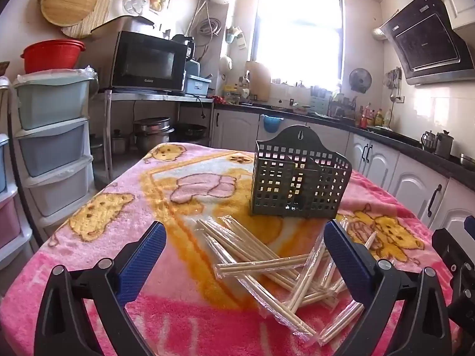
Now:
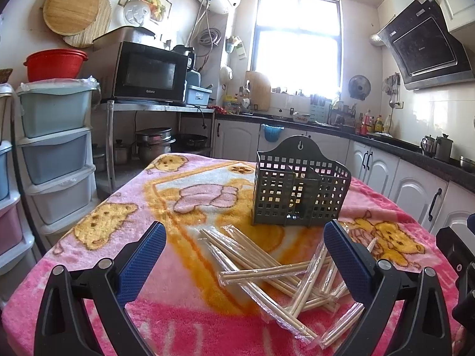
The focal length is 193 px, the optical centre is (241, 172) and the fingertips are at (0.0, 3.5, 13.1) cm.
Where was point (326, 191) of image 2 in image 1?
[325, 182]
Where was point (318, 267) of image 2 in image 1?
[317, 260]
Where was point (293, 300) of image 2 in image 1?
[291, 294]
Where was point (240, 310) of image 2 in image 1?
[236, 304]
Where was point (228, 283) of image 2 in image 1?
[225, 275]
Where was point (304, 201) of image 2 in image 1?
[303, 192]
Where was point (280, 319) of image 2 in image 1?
[277, 314]
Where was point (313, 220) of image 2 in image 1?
[313, 212]
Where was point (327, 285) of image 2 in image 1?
[327, 280]
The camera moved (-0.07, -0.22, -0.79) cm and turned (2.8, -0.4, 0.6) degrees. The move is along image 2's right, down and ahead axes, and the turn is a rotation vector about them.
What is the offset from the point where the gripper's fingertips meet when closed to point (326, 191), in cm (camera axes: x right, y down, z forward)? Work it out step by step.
Same point in image 1: (325, 182)
Lens distortion: small
Without the rotation = (325, 182) rotated by (-2.8, 0.4, -0.6) degrees = (327, 191)
Parallax in x = 327 - 326 = 1 px, too small to triangulate
Estimated depth: about 32.3 cm
Right of the camera: about 15.2 cm
Down from the camera: about 3.5 cm
From the fingertips = (right, down, depth) - fingertips = (15.2, 3.5, 32.3) - (0.0, 3.5, 13.1) = (15.2, 0.0, 19.2) cm
Would closing now pinch that exact spot? no
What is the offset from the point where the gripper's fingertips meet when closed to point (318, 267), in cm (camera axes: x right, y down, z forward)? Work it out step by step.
Same point in image 1: (317, 260)
Lens distortion: too large to triangulate
Estimated depth: about 22.0 cm
Right of the camera: about 10.3 cm
Down from the camera: about 12.6 cm
From the fingertips = (right, down, depth) - fingertips = (10.3, 12.6, 22.0) - (0.0, 3.5, 13.1) = (10.3, 9.1, 8.9) cm
Would closing now pinch that exact spot? no
